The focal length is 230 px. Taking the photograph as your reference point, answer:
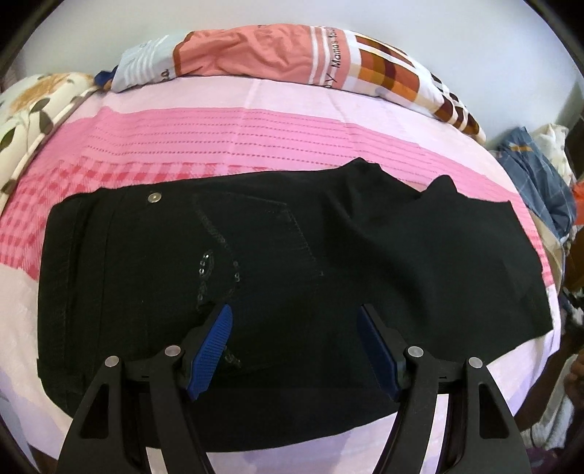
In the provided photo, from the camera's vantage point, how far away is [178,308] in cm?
11.7

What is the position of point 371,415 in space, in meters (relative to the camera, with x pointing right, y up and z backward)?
(0.051, -0.109, -0.109)

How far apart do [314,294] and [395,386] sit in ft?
0.29

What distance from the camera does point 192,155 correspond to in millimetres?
210

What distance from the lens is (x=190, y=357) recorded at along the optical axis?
2.70 inches

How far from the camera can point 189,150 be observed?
21.3 cm

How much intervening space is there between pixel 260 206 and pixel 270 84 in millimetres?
320

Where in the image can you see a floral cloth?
[33, 109]

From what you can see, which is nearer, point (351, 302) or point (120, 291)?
point (120, 291)

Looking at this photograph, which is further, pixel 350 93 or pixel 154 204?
pixel 350 93

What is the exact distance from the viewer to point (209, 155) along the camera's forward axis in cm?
21.3

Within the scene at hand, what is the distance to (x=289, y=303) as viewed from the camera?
0.457ft

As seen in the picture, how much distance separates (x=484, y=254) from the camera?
7.46 inches

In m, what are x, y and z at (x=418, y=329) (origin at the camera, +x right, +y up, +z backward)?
(0.098, -0.064, -0.146)

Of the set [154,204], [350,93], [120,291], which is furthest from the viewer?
[350,93]

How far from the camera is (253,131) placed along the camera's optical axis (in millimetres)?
246

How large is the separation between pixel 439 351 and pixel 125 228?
0.25 meters

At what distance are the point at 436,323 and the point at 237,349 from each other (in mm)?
155
